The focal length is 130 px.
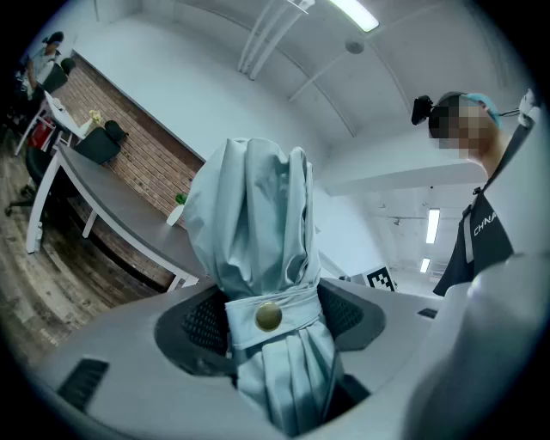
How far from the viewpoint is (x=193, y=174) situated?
3.920 feet

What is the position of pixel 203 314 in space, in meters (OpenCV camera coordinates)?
(-0.048, 0.065, 0.068)

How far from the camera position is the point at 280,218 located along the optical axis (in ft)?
0.302

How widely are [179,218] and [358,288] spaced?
4.798 feet

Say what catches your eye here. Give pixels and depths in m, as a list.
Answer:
- brass button [267, 318]: 0.074 m

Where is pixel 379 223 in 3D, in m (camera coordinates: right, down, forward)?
(2.687, 0.139, 2.788)

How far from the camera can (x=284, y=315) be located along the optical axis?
7.7 cm

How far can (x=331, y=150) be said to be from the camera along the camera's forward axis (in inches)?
79.41

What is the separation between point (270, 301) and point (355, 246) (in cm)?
299.5

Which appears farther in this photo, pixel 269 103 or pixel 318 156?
pixel 318 156

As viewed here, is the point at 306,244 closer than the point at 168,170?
Yes

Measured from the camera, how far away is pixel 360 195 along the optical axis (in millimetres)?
2563

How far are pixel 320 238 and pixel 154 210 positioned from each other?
2.024 meters

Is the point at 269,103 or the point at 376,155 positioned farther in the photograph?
the point at 269,103

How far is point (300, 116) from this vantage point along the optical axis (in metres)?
1.741

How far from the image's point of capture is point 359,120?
1.521 meters

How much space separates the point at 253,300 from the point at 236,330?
0.093ft

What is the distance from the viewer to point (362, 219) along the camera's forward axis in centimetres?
260.9
